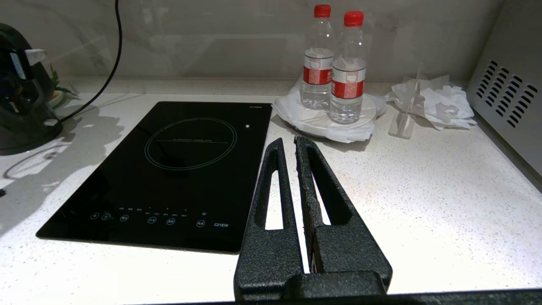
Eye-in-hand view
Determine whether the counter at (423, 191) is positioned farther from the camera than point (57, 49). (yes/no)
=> no
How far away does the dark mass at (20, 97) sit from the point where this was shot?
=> 0.499 meters
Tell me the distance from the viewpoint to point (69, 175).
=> 0.493 meters
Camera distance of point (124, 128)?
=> 0.612 meters
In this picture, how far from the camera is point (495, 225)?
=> 0.381 meters
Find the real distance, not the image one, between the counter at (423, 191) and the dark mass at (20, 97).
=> 0.729 meters
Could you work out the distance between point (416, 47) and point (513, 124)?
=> 0.255 meters
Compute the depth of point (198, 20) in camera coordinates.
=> 0.636 meters
